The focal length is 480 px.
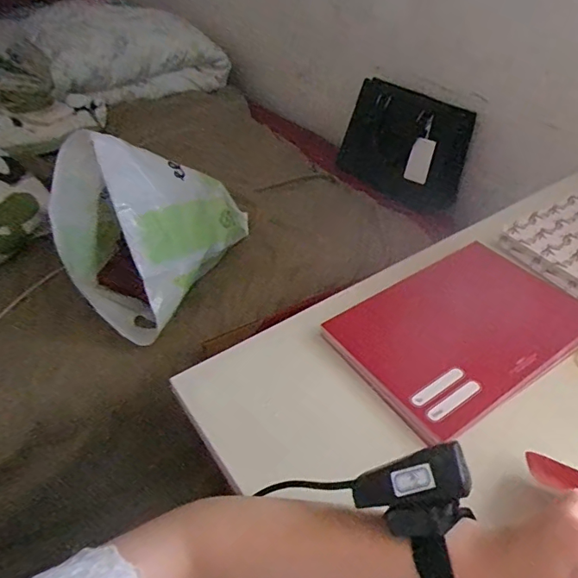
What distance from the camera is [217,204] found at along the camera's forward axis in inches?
29.13

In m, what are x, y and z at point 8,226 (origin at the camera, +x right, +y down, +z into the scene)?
(-0.457, -0.102, 0.783)

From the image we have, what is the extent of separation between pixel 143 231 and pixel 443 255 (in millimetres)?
404

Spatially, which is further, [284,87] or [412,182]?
[284,87]

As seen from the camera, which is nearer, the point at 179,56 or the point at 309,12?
the point at 309,12

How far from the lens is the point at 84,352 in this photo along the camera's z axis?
661mm

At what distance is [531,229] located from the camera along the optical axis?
0.639m

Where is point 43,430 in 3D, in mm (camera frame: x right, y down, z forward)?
(-319, 185, 626)

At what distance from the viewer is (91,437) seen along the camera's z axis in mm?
637

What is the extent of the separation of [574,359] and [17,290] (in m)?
0.814

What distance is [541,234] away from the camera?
2.074 feet

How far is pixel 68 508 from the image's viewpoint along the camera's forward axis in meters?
0.655

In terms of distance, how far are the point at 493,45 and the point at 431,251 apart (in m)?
0.514

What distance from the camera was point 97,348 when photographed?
66.0 centimetres

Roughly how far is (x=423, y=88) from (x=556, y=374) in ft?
2.485

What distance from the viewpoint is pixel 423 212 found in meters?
1.032

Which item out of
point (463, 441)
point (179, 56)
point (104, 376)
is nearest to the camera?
point (463, 441)

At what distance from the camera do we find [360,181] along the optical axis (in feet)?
3.563

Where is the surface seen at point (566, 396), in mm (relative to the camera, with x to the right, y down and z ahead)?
(272, 105, 473)

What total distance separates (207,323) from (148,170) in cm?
23.1

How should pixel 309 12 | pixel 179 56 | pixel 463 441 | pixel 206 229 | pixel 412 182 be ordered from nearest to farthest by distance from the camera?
pixel 463 441 < pixel 206 229 < pixel 412 182 < pixel 309 12 < pixel 179 56

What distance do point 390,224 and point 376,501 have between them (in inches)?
24.57

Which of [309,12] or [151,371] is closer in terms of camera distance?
[151,371]
